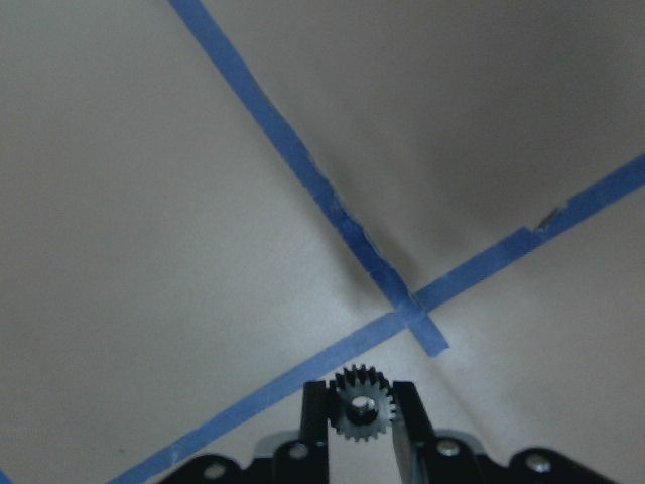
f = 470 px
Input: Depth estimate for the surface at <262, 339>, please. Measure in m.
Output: 0.206 metres
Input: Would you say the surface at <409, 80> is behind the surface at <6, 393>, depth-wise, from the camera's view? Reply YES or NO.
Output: NO
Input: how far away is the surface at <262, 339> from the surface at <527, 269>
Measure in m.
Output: 0.113 metres
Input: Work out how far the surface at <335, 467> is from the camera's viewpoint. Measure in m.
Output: 0.217 metres
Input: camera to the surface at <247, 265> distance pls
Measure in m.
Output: 0.198 metres
